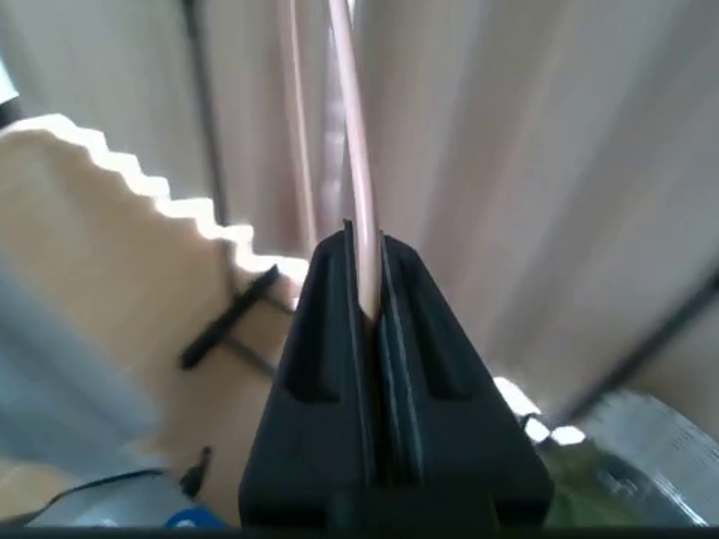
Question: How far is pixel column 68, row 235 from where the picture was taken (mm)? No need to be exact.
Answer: Roughly 1341 millimetres from the viewpoint.

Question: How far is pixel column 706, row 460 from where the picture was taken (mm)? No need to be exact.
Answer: Roughly 736 millimetres from the viewpoint.

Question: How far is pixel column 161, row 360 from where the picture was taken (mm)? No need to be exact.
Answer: Roughly 1155 millimetres from the viewpoint.

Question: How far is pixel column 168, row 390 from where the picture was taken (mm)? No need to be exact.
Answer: Roughly 1116 millimetres from the viewpoint.

